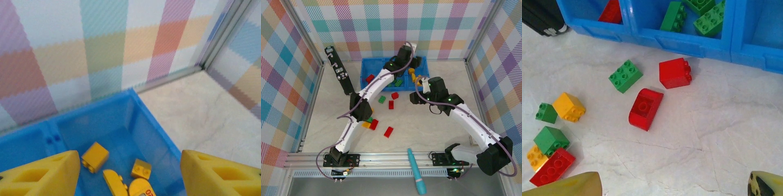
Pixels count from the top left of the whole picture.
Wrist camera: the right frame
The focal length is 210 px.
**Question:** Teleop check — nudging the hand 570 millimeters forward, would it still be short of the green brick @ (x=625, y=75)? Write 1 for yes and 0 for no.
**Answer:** 0

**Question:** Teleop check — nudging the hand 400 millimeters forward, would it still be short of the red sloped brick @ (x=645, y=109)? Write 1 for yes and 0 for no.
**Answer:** 0

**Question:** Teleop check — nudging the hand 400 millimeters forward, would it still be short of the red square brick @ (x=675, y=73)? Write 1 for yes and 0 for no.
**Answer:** 0

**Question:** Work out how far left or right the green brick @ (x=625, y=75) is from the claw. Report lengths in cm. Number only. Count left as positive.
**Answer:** 7.6

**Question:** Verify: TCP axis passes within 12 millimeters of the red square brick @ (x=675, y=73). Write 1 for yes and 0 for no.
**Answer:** 0

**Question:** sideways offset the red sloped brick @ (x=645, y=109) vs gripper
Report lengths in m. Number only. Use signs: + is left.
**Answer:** 0.041

